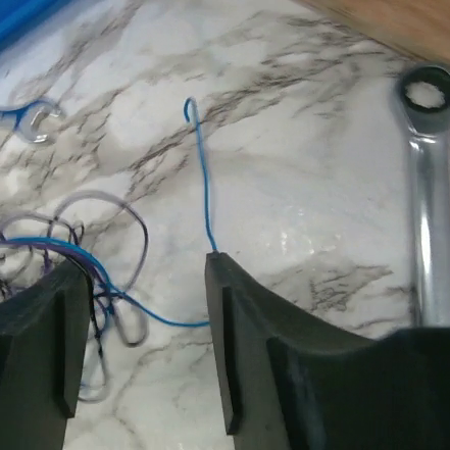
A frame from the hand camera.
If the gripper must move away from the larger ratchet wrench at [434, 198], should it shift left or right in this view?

Left

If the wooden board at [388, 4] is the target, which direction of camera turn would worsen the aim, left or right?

Left

